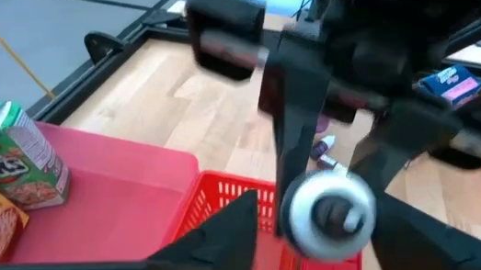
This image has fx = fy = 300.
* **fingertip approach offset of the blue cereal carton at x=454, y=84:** 25cm
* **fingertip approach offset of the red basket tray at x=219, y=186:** 19cm
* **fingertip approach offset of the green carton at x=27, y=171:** 17cm
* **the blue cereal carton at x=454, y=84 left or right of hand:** right
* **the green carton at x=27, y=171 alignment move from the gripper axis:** left by 26cm, then down by 7cm
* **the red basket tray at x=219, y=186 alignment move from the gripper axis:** left by 8cm, then down by 9cm
